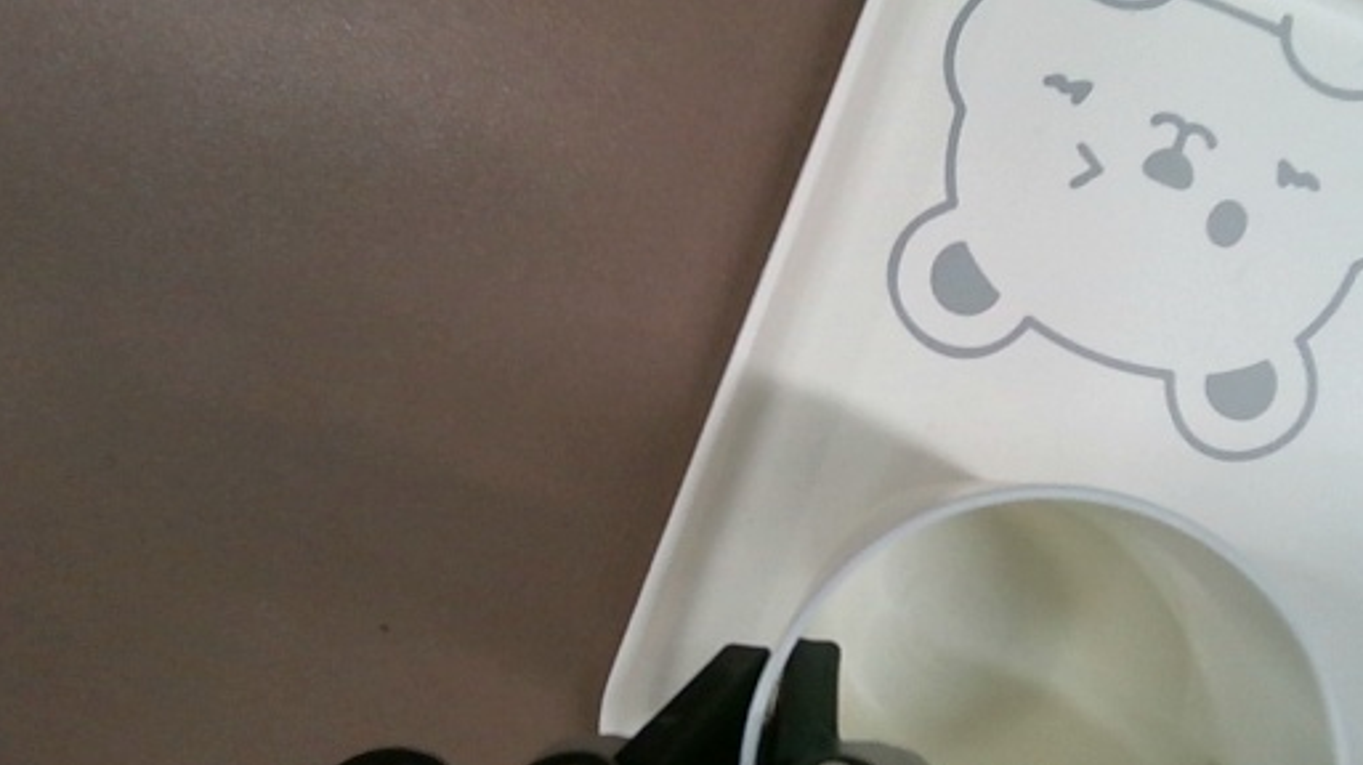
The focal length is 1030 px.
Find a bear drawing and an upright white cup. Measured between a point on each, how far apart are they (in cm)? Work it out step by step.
Bear drawing: pixel (1167, 208), depth ≈ 21.2 cm
Upright white cup: pixel (1088, 707), depth ≈ 20.1 cm
Offset across the image ≈ 10.1 cm
Depth offset = 21.2 - 20.1 = 1.1 cm
Total distance = sqrt(offset across the image^2 + depth offset^2) = sqrt(10.1^2 + 1.1^2) = 10.2 cm
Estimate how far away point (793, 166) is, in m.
0.213
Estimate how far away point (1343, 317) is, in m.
0.215
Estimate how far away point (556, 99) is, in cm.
21.1
